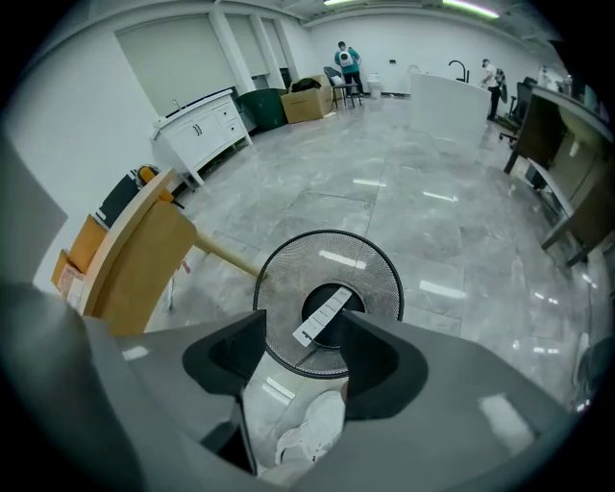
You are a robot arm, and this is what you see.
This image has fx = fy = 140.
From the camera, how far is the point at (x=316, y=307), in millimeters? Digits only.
427
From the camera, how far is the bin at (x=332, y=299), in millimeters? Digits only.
392
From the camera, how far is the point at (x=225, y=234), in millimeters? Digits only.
755
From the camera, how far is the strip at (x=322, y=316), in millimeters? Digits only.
331
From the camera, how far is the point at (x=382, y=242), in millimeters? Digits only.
502
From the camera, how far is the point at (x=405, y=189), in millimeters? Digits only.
617
